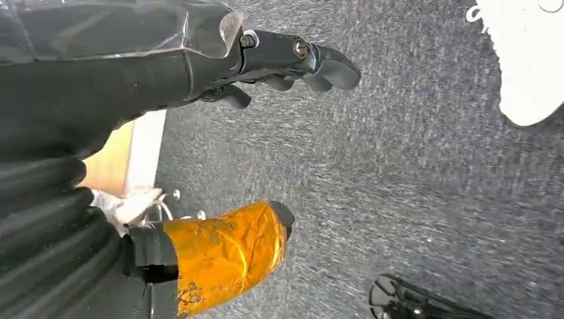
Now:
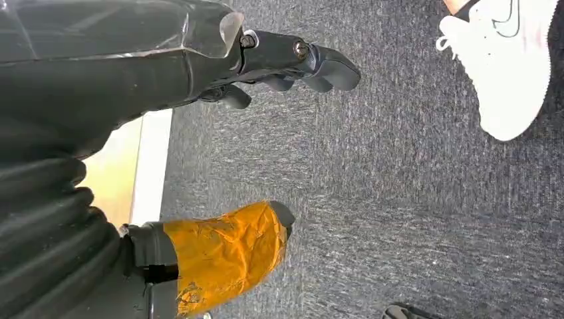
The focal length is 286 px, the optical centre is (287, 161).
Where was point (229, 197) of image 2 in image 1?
[228, 158]
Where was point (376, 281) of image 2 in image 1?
[368, 252]
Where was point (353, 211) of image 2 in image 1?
[353, 182]
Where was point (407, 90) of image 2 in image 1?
[425, 62]
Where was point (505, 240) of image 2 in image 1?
[503, 225]
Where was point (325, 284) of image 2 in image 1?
[318, 251]
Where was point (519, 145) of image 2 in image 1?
[535, 132]
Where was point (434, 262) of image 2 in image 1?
[429, 240]
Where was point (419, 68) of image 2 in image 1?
[441, 40]
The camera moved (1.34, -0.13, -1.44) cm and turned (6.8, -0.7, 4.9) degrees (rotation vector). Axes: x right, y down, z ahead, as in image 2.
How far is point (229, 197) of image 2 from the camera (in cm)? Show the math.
Same point in image 1: (228, 158)
Lens distortion: small
Without the rotation = (228, 158) rotated by (-6.8, 0.7, -4.9) degrees = (233, 197)
Parallax in x = 233 - 229 = 4 px, too small to triangulate
Depth: about 87.3 cm
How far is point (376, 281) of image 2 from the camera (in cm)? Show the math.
Same point in image 1: (368, 252)
Lens distortion: small
Without the rotation = (368, 252) rotated by (-6.8, 0.7, -4.9) degrees = (385, 283)
Parallax in x = 385 - 376 = 9 px, too small to triangulate
Depth: about 54.8 cm
